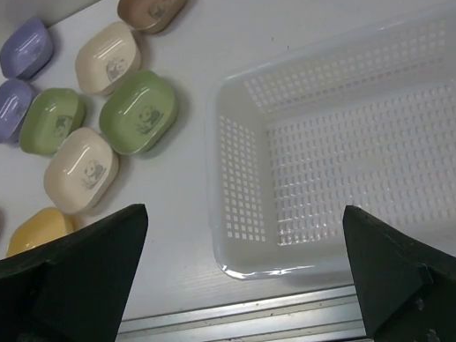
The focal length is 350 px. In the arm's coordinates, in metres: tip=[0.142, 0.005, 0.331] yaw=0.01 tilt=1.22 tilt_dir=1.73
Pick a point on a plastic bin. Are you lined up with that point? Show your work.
Plastic bin: at (396, 119)
Going straight down, the gripper lands at: (353, 261)
Offset right in the image: about 0.071 m
Offset up in the image: about 0.181 m
Image right, in the arm's axes = (cos(yaw), sin(yaw)) = (cos(0.01), sin(0.01)) = (1.000, 0.010)
Image up, in the arm's axes = (-sin(yaw), cos(yaw)) = (-0.010, 1.000)
Move = offset right * image right + offset up * image up = 0.071 * (1.000, 0.010) + 0.181 * (-0.010, 1.000) = (0.069, 0.182) m
Goal = tip + move = (0.142, 0.005) + (0.069, 0.182) = (0.211, 0.187) m
Distance to move = sqrt(0.069^2 + 0.182^2) = 0.195 m
Lined up (within 0.02 m)? 0.195 >= 0.02, so no
